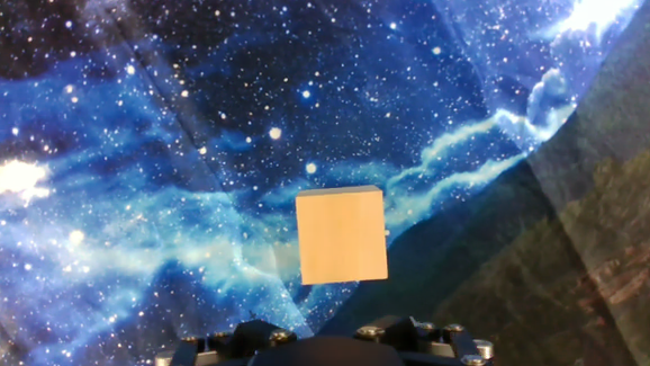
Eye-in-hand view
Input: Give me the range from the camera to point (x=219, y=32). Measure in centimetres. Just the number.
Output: 37.9
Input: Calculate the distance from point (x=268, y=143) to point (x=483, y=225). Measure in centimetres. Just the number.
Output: 17.7
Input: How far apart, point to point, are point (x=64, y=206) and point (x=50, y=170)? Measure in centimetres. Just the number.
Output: 2.9
